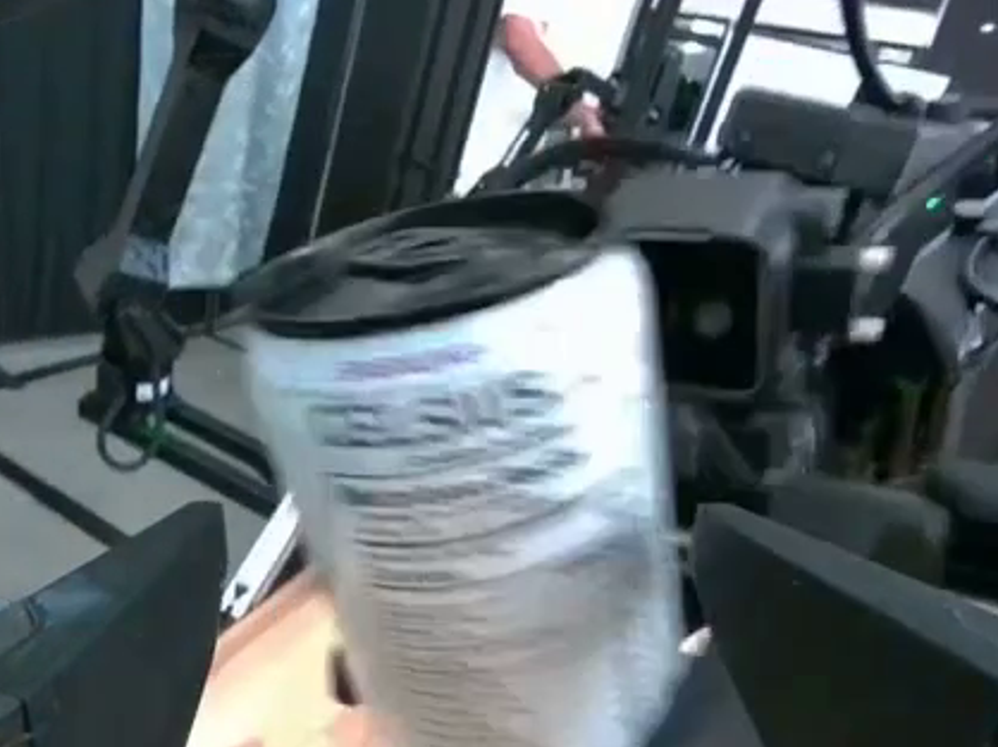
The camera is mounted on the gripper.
Estimate the left/right move needed to align the gripper with the black can lid seen at <428, 263>. Report lengths in millimeters. A rough figure will do. Count right as positive.
=> -7
State the lateral offset of the silver cola can seen at <454, 344> with respect to the gripper tips. Report lengths in millimeters. A rough figure will do. Positive means right.
=> -5
camera to the silver cola can seen at <454, 344> distance pls
Report lengths in millimeters. A rough figure will do.
=> 91
For the gripper to line up with the black can lid seen at <428, 263>, what vertical move in the gripper's frame is needed (millimeters)? A rough figure will do. Use signs: + is up.
=> 37
Homework: given the wrist camera view, must the robot's hand move up or down to point directly at the silver cola can seen at <454, 344>?
=> up
The black can lid seen at <428, 263>: how far in front of the fingers, along the direction the hand points (millimeters)? A rough figure will do.
=> 11
